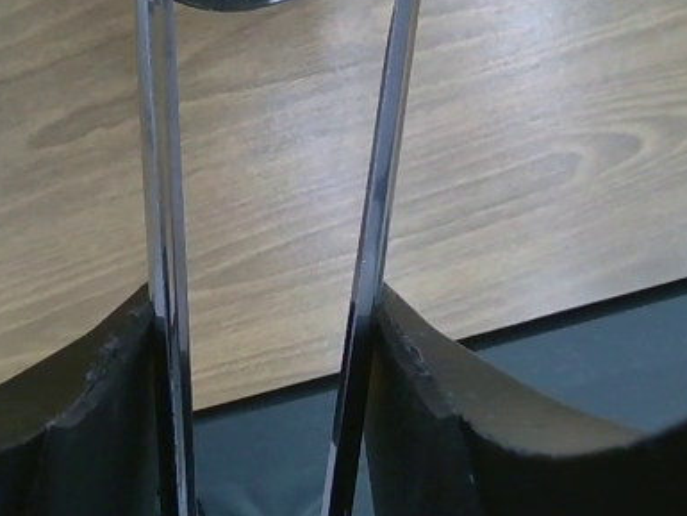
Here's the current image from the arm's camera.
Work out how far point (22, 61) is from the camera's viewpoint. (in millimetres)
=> 217
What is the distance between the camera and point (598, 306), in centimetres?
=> 30.3
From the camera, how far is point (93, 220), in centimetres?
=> 25.0
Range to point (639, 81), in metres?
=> 0.254
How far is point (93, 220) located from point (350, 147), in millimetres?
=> 98
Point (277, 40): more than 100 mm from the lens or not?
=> yes
